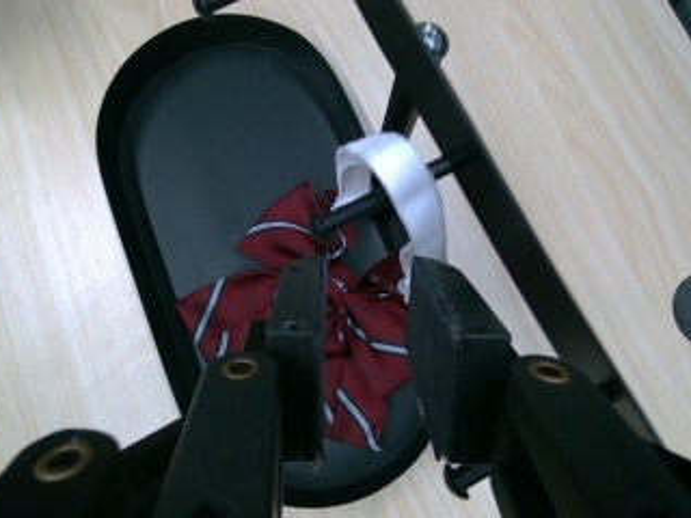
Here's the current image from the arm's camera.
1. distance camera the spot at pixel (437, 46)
Estimated at 12.8 cm.
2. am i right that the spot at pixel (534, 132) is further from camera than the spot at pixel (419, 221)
yep
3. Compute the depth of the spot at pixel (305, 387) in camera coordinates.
I'd estimate 7.4 cm.
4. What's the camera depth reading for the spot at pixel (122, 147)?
It's about 30.1 cm away.
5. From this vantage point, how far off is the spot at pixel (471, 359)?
7.1 cm.
